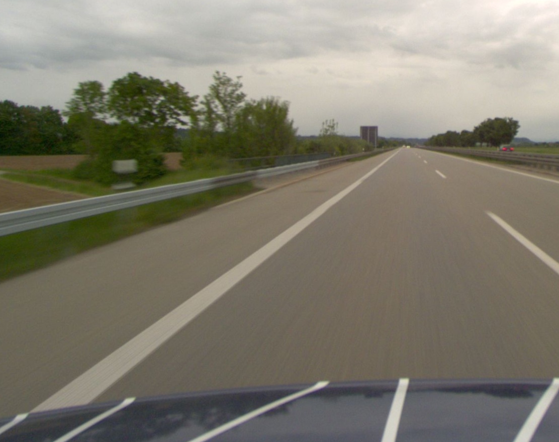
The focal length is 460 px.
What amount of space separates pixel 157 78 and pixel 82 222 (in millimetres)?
53706

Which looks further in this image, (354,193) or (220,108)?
(220,108)

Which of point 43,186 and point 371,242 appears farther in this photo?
point 43,186

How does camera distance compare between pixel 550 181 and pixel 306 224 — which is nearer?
pixel 306 224

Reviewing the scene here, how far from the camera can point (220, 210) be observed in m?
13.5

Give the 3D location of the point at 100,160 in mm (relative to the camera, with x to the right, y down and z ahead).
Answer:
(-20011, -7636, 61548)

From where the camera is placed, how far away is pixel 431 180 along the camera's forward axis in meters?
19.2

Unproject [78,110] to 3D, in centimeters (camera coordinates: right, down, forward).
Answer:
(-2280, -1355, 6175)

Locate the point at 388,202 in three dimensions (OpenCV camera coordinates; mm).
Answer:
(3152, -464, 12875)

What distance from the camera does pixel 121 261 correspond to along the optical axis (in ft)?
27.0

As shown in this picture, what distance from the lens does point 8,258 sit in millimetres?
7700

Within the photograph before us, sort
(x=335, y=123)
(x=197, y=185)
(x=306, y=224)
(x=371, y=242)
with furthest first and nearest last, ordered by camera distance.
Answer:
(x=335, y=123) > (x=197, y=185) > (x=306, y=224) > (x=371, y=242)

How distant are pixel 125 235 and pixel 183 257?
2270mm

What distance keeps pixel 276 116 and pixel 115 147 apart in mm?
24690

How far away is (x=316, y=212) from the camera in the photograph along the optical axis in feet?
39.0

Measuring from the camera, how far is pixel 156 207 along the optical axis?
11.7 m

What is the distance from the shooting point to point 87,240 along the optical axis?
9158 mm

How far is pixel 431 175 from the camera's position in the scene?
21449mm

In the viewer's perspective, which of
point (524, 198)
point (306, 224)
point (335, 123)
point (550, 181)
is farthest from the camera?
point (335, 123)

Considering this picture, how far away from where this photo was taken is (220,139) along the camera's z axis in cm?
4448

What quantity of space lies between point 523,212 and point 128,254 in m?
7.86

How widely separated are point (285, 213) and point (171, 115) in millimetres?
51088

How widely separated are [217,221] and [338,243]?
14.1 feet
